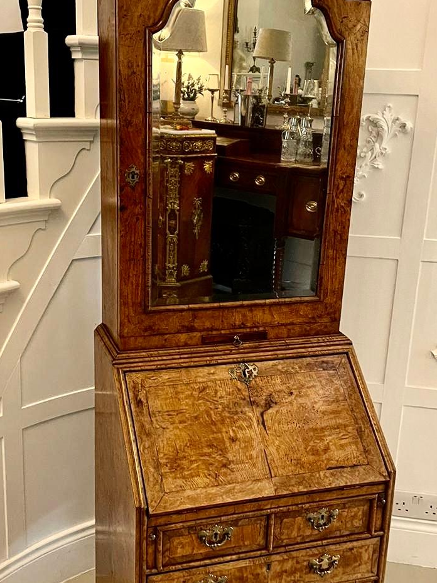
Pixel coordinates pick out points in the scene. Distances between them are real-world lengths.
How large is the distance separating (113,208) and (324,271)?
1.70ft

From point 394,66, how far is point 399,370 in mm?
915

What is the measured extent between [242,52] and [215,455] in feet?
2.85

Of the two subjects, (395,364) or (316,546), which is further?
(395,364)

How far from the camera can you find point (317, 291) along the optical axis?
1720mm

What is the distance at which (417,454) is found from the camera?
7.68 feet

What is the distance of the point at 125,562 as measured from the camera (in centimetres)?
159

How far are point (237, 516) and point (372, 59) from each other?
1339mm

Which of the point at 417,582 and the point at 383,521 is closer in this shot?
the point at 383,521

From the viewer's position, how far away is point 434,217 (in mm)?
2167

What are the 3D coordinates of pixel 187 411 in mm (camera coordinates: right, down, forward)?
(-68, 263, 1554)

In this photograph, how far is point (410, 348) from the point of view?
227cm

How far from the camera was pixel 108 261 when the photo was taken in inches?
66.1

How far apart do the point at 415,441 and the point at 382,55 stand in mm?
1195

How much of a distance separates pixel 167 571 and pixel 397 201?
4.16ft

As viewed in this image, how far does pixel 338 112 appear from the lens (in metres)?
1.63

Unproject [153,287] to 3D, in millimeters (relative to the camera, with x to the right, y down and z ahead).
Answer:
(-144, -8, 1577)

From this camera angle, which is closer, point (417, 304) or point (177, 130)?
point (177, 130)

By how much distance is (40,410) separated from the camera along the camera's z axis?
2053mm

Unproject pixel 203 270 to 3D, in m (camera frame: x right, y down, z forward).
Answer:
(-0.03, -0.05, 1.62)

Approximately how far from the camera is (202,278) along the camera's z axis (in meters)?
1.62
